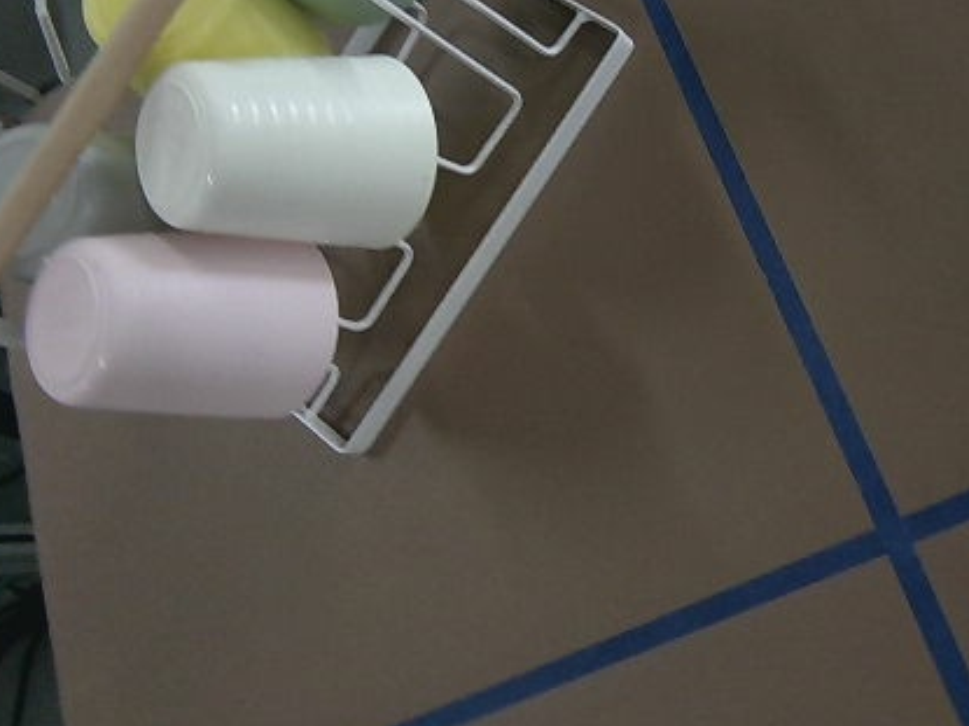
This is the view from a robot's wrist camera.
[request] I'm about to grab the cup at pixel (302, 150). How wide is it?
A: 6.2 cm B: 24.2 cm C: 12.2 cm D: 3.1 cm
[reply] A
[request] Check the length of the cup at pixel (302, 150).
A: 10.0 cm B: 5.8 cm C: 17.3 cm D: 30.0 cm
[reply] A
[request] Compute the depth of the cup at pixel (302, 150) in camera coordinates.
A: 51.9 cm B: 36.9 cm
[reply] B
